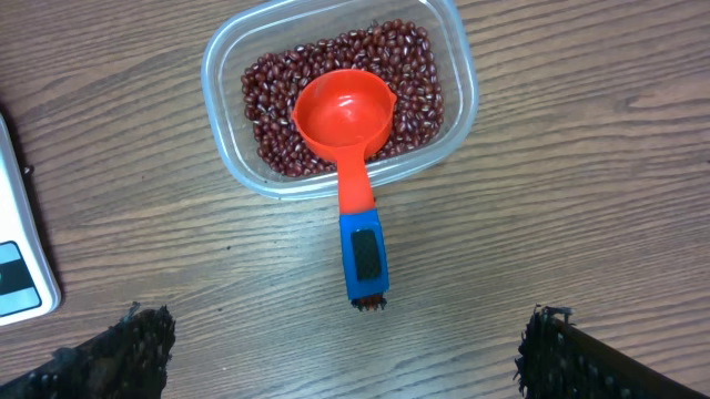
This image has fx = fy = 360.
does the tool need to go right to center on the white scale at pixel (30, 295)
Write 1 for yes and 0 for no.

0

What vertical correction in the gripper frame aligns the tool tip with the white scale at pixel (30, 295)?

down: 4 in

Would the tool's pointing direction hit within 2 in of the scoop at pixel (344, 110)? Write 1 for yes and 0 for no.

1

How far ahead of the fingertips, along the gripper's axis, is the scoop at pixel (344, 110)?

~7 in

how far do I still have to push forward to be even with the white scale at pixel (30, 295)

~6 in

